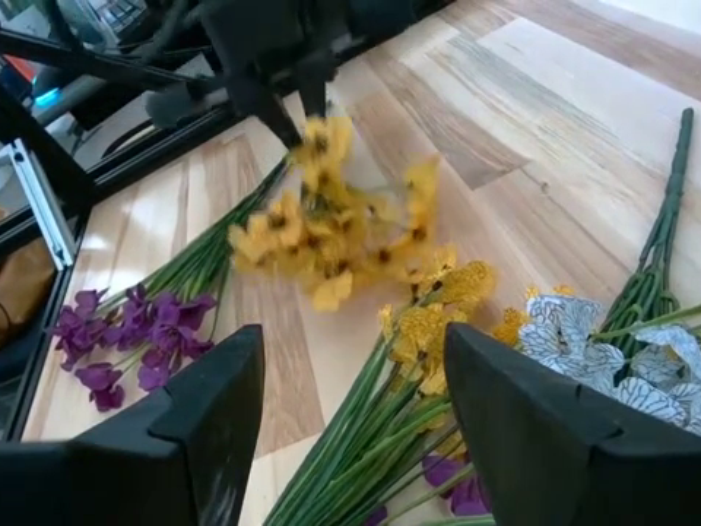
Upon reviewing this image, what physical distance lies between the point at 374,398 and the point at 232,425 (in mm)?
144

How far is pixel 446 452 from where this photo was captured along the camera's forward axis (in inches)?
7.89

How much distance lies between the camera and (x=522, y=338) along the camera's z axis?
16.9cm

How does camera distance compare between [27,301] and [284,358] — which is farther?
[27,301]

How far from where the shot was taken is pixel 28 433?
0.327 m

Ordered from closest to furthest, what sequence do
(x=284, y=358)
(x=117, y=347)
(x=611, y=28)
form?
(x=284, y=358)
(x=117, y=347)
(x=611, y=28)

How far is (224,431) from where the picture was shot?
7.2 centimetres

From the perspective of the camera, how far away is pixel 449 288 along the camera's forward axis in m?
0.220

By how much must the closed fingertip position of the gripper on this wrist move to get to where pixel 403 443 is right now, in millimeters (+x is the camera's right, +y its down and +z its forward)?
(21, 58, 93)

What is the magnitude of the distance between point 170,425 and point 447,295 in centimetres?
17.3

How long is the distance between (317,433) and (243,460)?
0.162m

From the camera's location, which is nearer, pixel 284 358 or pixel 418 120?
pixel 284 358

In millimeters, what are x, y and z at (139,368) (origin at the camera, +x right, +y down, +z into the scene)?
(-137, 68, 294)

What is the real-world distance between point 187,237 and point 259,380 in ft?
1.150

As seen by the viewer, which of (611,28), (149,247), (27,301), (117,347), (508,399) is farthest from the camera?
(27,301)

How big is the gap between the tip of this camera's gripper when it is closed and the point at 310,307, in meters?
0.192

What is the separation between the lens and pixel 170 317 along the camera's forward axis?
295 mm

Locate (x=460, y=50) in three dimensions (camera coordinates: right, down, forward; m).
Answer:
(0.100, -0.195, 0.440)

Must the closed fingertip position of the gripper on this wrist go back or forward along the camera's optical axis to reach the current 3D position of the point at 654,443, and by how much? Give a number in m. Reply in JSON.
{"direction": "back", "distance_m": 0.049}

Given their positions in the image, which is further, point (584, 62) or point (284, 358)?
point (584, 62)

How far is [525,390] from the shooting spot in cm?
7.6

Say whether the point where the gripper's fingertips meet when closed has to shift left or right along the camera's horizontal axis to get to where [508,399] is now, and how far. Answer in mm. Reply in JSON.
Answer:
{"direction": "right", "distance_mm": 25}

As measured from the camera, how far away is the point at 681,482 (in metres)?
0.049

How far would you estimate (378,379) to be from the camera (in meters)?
0.218

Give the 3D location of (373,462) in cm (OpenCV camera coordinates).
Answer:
(0.9, 8.4, 19.9)

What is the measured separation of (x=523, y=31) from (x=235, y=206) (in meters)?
0.289

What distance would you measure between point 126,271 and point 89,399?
14.6 centimetres
